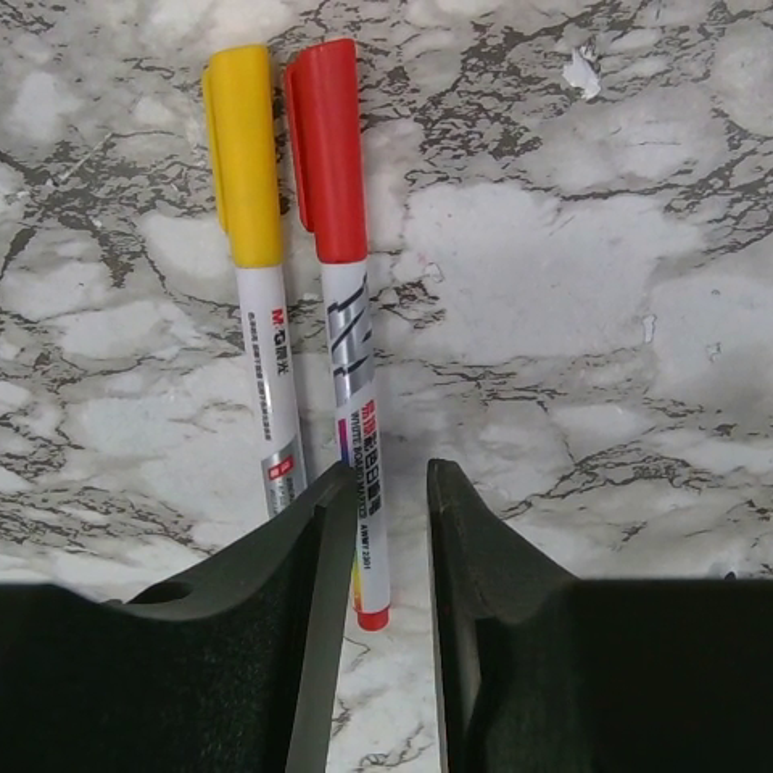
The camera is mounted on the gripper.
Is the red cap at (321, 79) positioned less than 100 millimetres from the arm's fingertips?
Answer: Yes
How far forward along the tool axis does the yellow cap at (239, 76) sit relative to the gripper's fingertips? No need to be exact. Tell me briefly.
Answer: 41 millimetres more.
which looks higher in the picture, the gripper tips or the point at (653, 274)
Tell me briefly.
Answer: In the picture, the point at (653, 274) appears higher than the gripper tips.
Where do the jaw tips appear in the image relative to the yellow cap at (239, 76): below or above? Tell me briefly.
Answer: The jaw tips appear below the yellow cap at (239, 76) in the image.
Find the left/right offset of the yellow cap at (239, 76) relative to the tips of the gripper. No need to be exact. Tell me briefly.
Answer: Estimate: 27 millimetres left.
